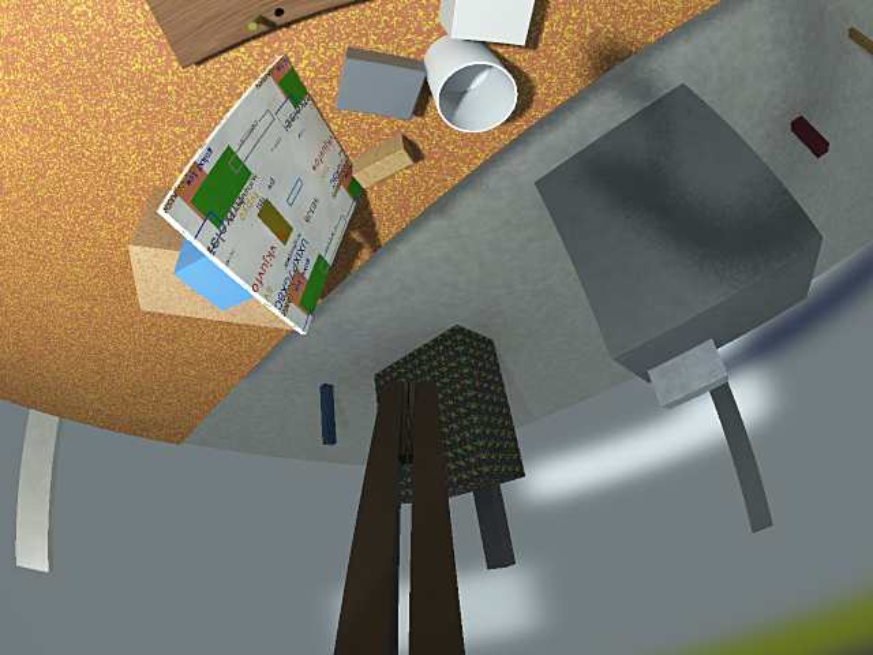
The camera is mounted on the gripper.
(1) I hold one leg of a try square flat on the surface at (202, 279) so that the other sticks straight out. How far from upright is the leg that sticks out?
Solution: 0°
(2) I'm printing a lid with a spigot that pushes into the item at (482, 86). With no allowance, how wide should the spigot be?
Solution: 5.5cm
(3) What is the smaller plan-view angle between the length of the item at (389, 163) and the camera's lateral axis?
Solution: 25°
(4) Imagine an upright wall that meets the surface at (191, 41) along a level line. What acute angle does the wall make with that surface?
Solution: 90°
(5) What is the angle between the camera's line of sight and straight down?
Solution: 60°
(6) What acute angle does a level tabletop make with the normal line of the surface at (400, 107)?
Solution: 90°
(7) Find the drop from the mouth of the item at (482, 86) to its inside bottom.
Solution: 6.8cm
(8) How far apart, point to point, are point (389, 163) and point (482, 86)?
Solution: 10.6cm
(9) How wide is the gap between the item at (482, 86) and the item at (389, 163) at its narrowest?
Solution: 5.5cm
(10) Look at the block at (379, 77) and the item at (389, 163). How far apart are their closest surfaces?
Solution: 2.9cm
